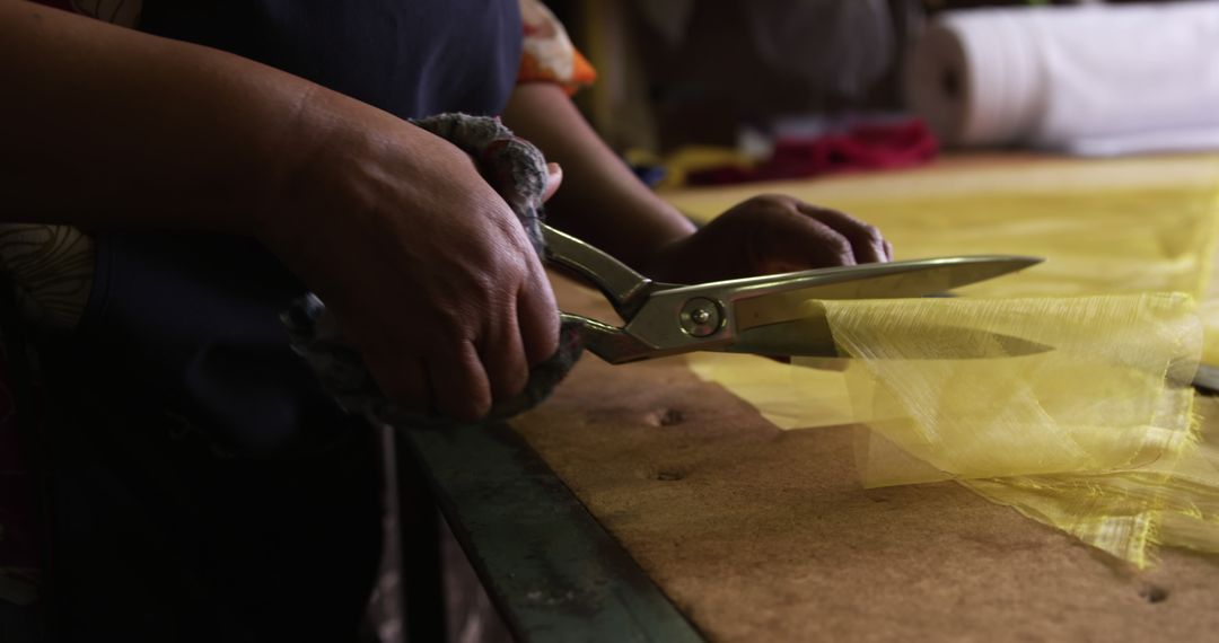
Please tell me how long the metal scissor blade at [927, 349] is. 12.7 cm
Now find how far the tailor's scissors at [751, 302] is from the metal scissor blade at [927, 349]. 6.8 cm
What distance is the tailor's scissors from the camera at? 62.0 cm
